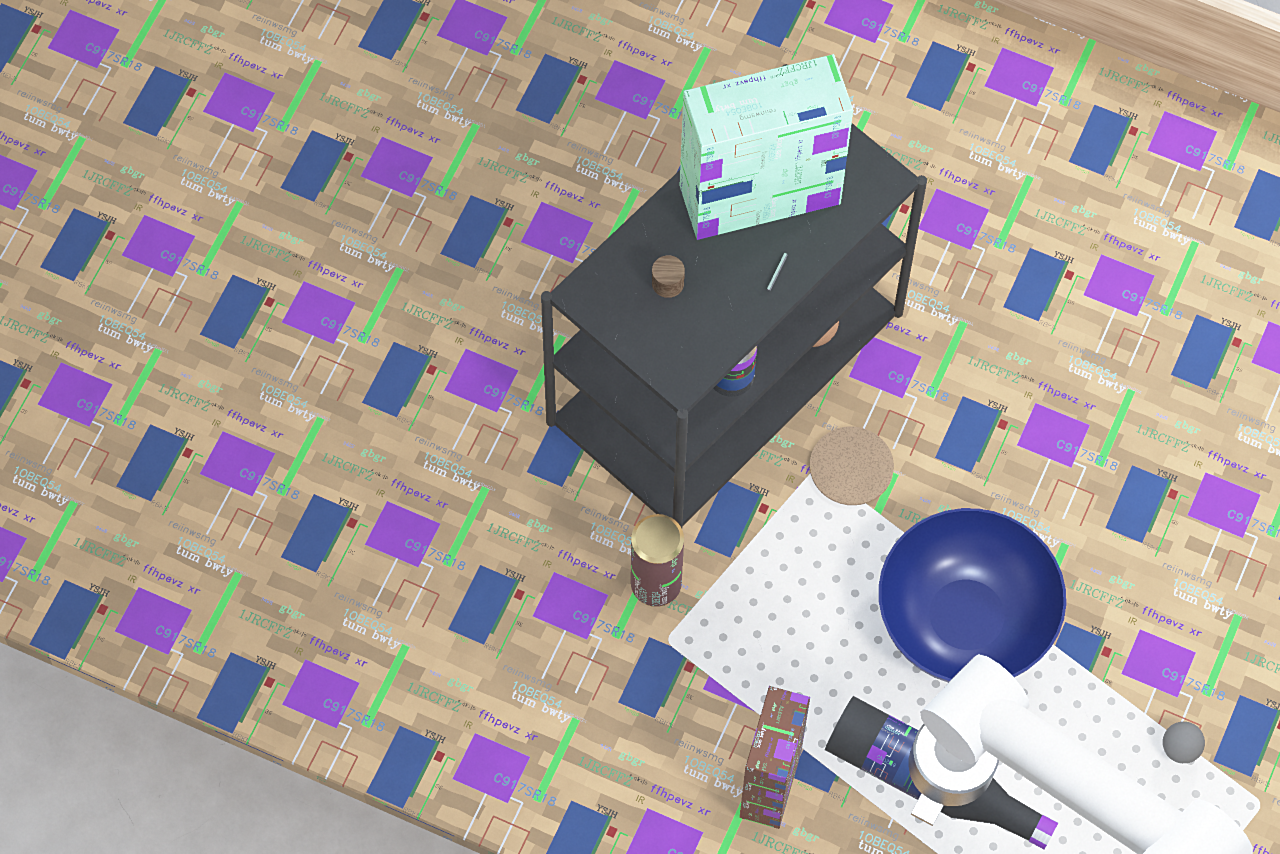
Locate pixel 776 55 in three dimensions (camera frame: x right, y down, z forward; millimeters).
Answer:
(152, -412, 3901)

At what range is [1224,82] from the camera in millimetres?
3873

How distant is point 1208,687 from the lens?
11.859 ft

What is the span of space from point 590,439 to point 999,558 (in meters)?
0.447

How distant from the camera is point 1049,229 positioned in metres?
3.819

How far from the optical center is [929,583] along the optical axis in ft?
11.974

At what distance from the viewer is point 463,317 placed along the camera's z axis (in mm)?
3772

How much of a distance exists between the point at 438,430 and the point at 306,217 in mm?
292

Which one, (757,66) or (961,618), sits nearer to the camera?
(961,618)

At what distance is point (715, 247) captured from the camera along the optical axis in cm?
345.9

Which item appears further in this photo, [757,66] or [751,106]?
[757,66]

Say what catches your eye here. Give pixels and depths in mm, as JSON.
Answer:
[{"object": "coaster", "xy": [851, 466], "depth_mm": 3703}, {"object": "cylinder", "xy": [668, 276], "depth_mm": 3414}]

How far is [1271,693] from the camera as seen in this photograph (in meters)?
3.612

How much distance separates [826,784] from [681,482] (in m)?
0.343

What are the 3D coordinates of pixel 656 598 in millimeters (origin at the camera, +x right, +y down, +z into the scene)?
(17, 176, 3617)

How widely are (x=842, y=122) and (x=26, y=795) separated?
167.7cm

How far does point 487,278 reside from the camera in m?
3.791

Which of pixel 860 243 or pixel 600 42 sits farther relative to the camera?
pixel 600 42
